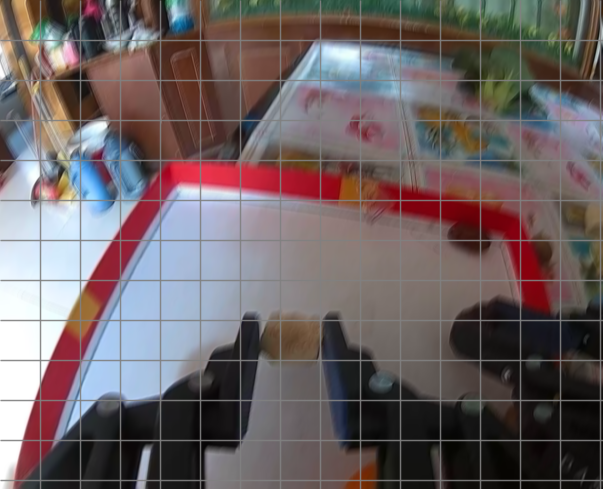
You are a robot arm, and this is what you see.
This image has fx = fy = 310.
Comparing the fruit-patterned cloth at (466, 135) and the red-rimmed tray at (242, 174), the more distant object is the fruit-patterned cloth.
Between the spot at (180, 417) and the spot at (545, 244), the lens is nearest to the spot at (180, 417).
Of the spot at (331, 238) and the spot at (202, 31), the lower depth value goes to the spot at (331, 238).
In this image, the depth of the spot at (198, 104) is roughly 127.5 centimetres.
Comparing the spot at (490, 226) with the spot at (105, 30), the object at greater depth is the spot at (105, 30).
